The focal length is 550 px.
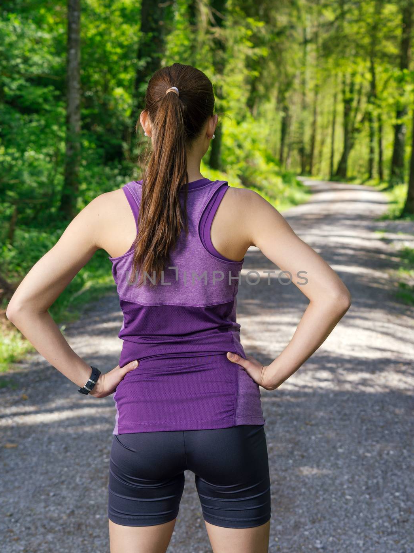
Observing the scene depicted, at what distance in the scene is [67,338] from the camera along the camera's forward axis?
267 inches

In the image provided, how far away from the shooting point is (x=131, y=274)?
5.32ft

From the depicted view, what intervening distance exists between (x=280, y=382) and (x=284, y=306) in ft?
22.2

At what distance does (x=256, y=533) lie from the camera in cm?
163

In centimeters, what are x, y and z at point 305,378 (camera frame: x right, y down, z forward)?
(105, 108, 583)

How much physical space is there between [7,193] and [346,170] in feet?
132

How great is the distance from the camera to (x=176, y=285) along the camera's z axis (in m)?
1.60

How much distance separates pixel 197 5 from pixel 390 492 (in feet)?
45.2

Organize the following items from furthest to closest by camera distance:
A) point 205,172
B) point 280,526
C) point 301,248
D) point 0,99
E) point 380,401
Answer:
point 205,172, point 0,99, point 380,401, point 280,526, point 301,248

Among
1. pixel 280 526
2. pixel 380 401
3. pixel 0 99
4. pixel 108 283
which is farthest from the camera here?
pixel 0 99

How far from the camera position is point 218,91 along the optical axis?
53.9 feet

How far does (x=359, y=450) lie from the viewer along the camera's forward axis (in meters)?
4.31

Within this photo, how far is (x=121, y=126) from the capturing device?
44.2ft

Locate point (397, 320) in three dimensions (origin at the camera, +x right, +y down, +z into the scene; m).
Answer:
(2.72, 0.63, 7.77)

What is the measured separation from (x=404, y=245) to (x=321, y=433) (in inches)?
382

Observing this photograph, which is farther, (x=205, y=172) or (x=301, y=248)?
(x=205, y=172)

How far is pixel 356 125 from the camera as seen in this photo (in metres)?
42.0

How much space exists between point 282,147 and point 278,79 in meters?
16.6

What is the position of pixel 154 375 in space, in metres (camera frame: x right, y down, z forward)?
(-0.15, 0.29, 1.61)

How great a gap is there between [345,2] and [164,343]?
19967mm

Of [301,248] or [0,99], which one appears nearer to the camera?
[301,248]

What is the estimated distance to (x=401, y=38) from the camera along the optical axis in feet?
73.7

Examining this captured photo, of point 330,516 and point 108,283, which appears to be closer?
point 330,516
